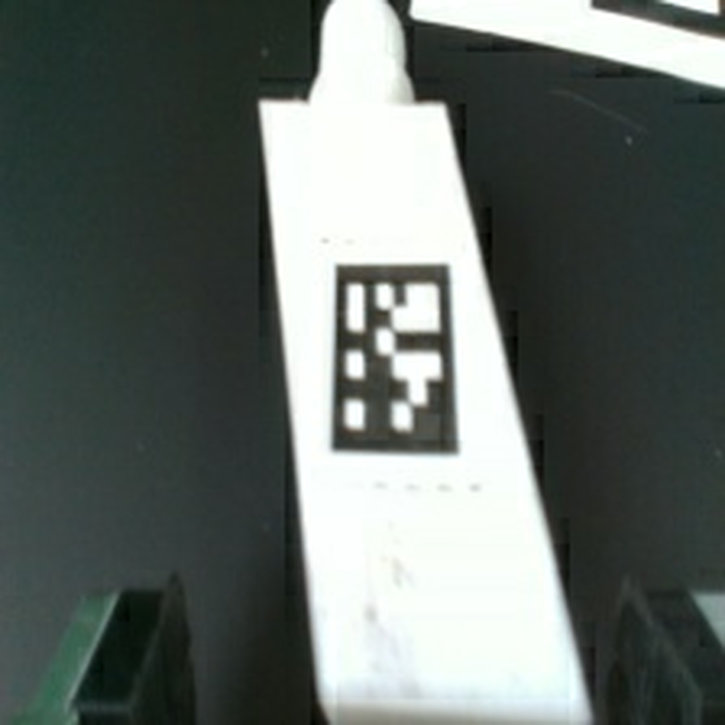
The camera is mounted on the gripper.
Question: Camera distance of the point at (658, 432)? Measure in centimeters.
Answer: approximately 11.3 centimeters

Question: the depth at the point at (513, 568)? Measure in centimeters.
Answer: approximately 7.1 centimeters

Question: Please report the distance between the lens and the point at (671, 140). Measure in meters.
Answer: approximately 0.138 meters

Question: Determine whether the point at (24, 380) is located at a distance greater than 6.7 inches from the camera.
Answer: no

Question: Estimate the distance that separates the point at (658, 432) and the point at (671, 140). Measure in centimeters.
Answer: approximately 5.2 centimeters

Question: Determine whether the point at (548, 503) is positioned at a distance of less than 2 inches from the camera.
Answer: no

